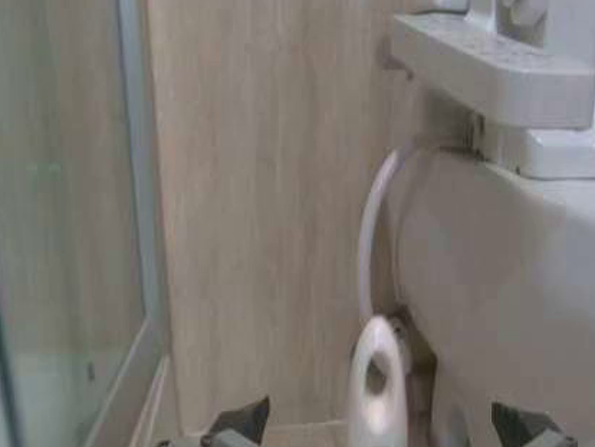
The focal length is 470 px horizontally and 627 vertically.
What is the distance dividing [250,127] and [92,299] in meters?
0.271

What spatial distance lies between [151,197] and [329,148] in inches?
10.31

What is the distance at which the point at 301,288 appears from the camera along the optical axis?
0.736m

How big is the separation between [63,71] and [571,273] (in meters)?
0.556

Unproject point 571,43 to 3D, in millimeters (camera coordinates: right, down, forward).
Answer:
(253, -126, 411)

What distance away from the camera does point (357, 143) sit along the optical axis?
0.718m

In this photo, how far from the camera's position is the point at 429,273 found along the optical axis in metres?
0.533

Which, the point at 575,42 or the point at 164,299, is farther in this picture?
the point at 164,299

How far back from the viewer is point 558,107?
0.827ft

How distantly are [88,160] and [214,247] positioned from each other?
0.184 m

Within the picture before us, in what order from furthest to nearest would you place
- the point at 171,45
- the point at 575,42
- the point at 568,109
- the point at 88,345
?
the point at 171,45
the point at 88,345
the point at 575,42
the point at 568,109

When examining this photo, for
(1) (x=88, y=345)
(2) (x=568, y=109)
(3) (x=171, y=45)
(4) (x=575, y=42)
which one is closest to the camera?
(2) (x=568, y=109)

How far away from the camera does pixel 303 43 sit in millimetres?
697

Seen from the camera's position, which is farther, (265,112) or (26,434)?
(265,112)

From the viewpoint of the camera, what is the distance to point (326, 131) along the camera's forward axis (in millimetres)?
711

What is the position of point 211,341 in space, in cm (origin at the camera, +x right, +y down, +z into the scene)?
(-12.9, 13.6, 72.8)

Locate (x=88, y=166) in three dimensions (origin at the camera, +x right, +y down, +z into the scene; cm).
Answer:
(-25.9, -5.2, 63.1)

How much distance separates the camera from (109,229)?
2.213 feet

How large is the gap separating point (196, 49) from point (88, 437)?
404mm

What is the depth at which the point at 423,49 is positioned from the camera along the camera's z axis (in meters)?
0.398

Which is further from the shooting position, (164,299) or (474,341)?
(164,299)

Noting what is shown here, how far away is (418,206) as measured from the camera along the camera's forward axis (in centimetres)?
55.4

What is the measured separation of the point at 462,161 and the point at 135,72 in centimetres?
46.3
